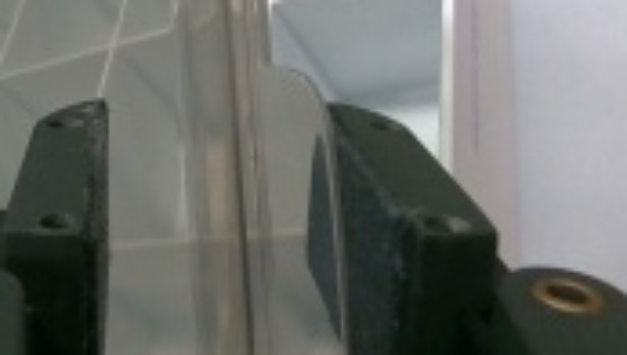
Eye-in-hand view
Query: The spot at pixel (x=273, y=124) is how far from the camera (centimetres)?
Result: ~9.6 centimetres
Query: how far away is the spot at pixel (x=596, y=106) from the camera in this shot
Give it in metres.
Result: ~0.242 metres
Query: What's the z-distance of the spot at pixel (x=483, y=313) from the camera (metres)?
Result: ~0.080 metres
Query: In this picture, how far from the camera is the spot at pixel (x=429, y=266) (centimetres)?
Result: ~7.7 centimetres
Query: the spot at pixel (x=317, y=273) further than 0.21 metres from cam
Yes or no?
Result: No
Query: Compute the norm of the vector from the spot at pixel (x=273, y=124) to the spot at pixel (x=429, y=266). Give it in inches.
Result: ~1.1 inches
